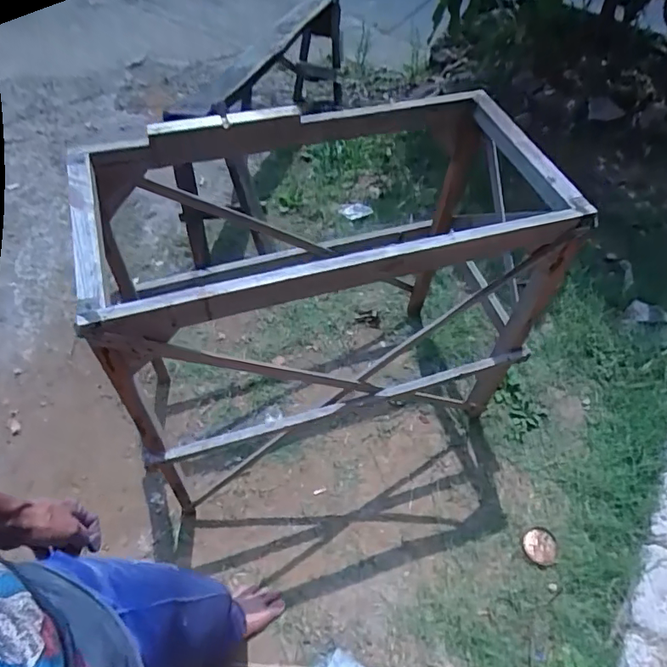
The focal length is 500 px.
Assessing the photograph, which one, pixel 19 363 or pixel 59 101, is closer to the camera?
pixel 19 363

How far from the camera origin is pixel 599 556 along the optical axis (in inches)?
50.70

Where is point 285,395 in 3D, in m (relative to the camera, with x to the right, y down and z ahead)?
(-0.144, 0.188, 1.528)

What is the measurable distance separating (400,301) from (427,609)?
960 millimetres

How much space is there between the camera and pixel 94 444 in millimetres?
1429

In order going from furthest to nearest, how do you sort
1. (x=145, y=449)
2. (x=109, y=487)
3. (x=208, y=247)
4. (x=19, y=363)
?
(x=208, y=247) > (x=19, y=363) > (x=109, y=487) > (x=145, y=449)

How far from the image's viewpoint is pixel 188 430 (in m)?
1.460

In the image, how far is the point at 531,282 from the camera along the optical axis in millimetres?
1084

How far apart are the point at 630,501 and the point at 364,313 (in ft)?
3.084

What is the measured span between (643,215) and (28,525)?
234.5 cm

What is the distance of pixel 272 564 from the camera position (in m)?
1.256

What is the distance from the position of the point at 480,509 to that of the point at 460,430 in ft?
0.761

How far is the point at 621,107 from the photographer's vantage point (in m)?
2.376

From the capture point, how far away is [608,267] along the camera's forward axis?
189.7 centimetres

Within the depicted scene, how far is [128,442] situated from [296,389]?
1.648 feet

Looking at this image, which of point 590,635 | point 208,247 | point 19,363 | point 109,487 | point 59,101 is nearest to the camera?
point 590,635

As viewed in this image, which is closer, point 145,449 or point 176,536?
point 145,449

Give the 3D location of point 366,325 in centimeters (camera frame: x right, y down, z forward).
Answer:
(11.2, -2.9, 170.8)

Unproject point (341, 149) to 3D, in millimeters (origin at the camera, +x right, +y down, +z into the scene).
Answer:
(36, -865, 2370)

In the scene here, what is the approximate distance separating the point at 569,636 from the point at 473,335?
2.906 feet

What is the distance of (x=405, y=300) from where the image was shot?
176.6cm

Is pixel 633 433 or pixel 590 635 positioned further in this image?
pixel 633 433

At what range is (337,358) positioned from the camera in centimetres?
163.5
